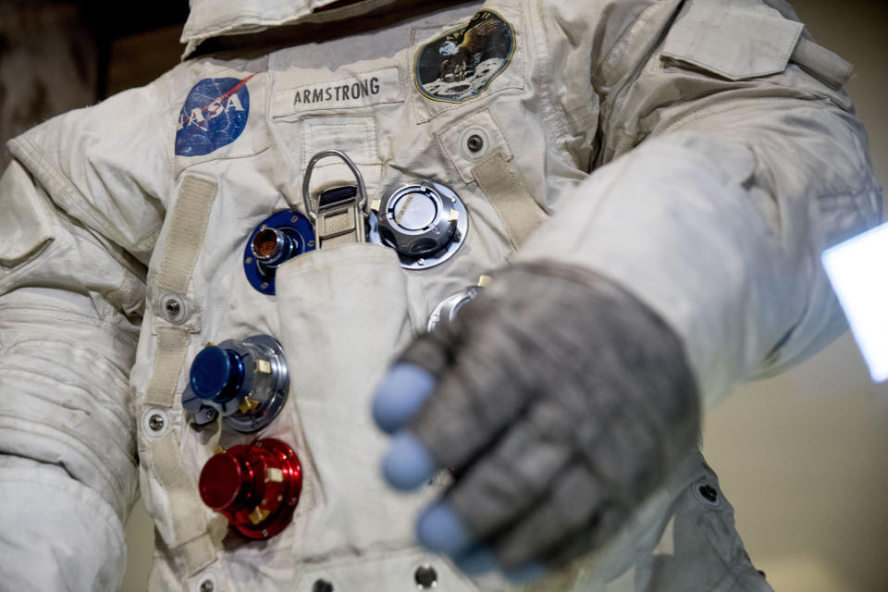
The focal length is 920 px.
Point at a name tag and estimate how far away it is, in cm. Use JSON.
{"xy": [340, 92], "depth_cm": 82.9}
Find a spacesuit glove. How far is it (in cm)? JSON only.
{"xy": [537, 418], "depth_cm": 47.5}
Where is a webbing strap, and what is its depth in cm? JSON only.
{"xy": [169, 373], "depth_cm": 81.1}
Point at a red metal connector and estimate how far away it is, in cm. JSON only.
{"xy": [253, 487], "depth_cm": 70.5}
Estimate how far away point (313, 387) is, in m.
0.70
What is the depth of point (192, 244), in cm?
82.1
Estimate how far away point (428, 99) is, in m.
0.80
